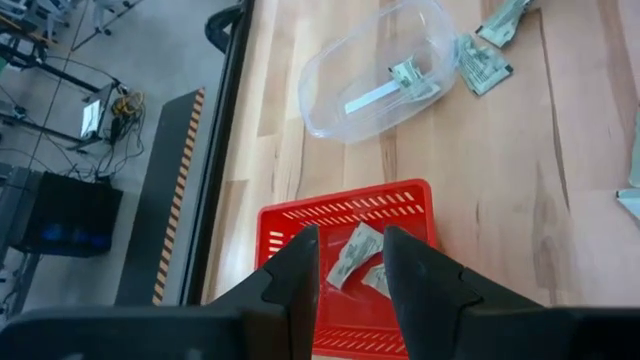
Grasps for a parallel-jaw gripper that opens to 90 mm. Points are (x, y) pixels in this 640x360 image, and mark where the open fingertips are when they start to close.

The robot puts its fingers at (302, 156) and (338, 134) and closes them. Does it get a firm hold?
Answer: No

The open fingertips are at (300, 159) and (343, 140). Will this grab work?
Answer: No

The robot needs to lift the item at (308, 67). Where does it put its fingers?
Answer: [[296, 122], [329, 101]]

